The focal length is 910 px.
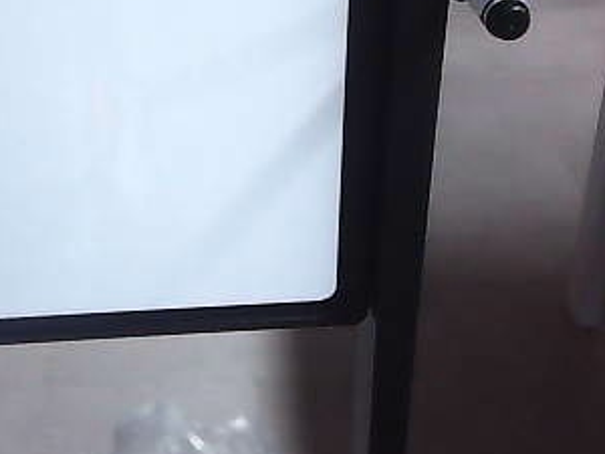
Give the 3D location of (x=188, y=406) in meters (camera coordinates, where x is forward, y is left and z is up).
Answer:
(1.414, 0.173, -0.270)

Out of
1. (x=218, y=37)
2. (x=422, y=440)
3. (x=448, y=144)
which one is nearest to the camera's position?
(x=218, y=37)

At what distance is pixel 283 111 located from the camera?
417 mm

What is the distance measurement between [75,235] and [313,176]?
0.118 metres

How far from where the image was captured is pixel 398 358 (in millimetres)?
504

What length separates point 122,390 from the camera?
4.717 feet

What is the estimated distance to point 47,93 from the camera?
392mm

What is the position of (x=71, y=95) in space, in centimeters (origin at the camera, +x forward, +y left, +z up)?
(39.4, 10.2, 5.7)

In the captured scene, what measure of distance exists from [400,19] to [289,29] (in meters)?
0.048

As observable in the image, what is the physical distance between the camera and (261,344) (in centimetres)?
151.6

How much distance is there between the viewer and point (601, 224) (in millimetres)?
1452

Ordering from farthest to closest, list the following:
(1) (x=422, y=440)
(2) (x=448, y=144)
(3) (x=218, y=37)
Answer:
(2) (x=448, y=144) > (1) (x=422, y=440) > (3) (x=218, y=37)

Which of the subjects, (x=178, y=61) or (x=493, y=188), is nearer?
(x=178, y=61)

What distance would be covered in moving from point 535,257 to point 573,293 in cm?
15.3

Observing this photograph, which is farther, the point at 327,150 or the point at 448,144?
the point at 448,144

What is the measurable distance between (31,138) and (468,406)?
1123mm

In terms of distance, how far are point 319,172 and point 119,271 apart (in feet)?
0.364

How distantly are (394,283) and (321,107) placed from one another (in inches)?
4.09

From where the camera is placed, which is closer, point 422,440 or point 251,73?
point 251,73

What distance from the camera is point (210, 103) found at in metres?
0.408

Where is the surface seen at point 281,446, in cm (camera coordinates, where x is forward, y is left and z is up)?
(135.8, 3.3, -31.1)

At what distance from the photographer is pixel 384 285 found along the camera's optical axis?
0.472 metres

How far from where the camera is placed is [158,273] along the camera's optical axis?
18.05 inches
